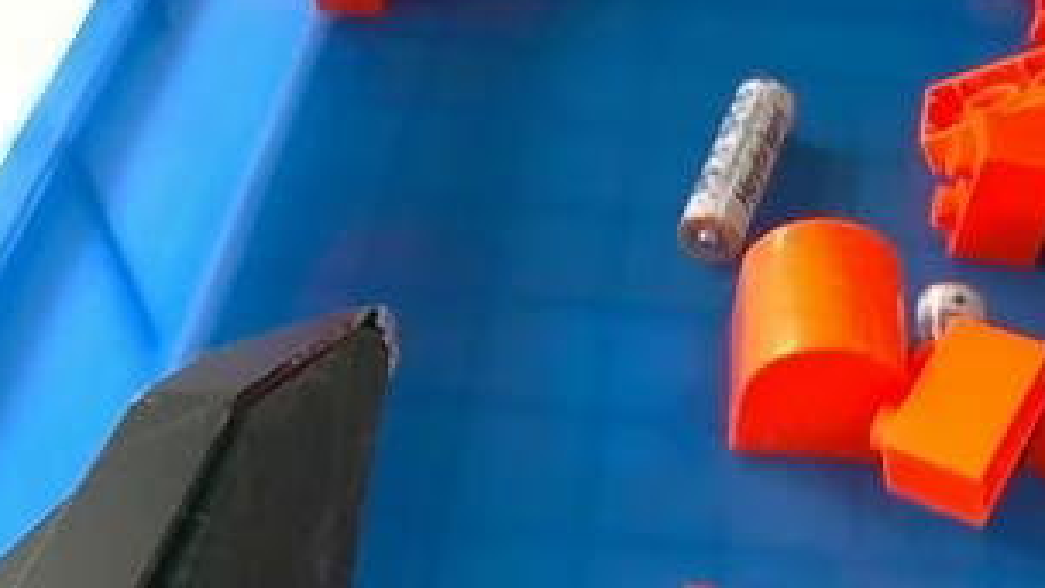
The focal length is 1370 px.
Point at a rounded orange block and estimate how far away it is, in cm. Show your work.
Location: (819, 321)
Edge pixels: (818, 221), (818, 455)
Span in pixels = 455 - 221 = 234 px
Actual span ≈ 4.1 cm
Distance from the camera = focal length × actual span / span in pixels = 1370 × 4.1 / 234 = 24.0 cm
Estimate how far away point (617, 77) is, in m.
0.307
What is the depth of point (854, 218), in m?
0.286
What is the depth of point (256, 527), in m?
0.074
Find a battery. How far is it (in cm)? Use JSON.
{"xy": [757, 122], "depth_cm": 28.4}
